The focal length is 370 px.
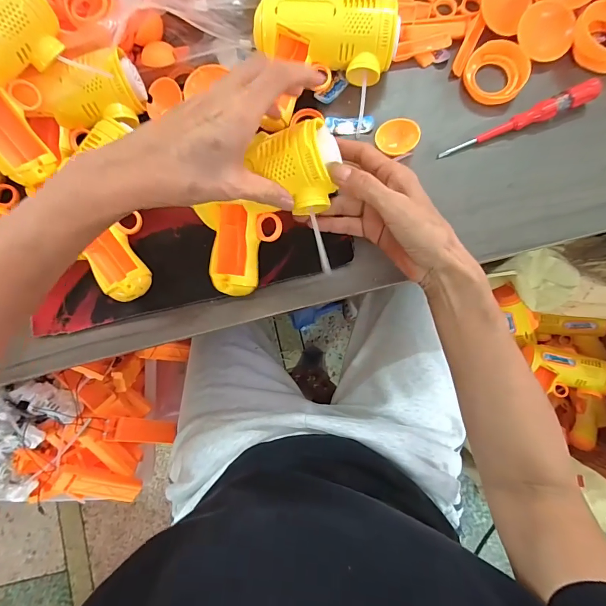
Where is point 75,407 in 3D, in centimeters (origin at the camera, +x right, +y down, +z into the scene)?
(-31.7, 14.5, 50.9)

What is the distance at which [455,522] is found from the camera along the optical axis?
423 mm

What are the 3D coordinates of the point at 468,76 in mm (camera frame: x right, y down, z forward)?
(166, -227, 367)

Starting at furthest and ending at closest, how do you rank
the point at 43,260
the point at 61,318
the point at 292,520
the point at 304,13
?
the point at 61,318 → the point at 304,13 → the point at 292,520 → the point at 43,260

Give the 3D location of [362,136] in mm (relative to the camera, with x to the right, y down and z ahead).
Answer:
(60, -168, 371)

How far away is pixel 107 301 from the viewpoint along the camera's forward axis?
1.186 feet

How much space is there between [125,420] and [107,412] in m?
0.03

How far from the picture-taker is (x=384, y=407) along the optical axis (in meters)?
0.44

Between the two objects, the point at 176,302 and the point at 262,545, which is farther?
the point at 176,302

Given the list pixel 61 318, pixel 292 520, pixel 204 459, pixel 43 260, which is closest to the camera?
pixel 43 260

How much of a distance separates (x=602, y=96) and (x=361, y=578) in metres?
0.47

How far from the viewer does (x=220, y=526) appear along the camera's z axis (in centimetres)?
24.2

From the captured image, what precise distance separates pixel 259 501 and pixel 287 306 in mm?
169

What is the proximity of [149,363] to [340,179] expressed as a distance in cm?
43.7

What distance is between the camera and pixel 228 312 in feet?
1.17

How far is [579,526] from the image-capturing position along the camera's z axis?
9.99 inches

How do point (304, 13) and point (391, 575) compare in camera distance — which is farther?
point (304, 13)

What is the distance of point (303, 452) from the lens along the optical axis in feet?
1.24

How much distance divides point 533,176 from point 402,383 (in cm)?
26.0

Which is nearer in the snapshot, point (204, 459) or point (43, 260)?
point (43, 260)

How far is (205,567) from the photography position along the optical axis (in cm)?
20.8

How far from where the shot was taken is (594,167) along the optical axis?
0.36 meters

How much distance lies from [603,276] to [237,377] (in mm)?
540
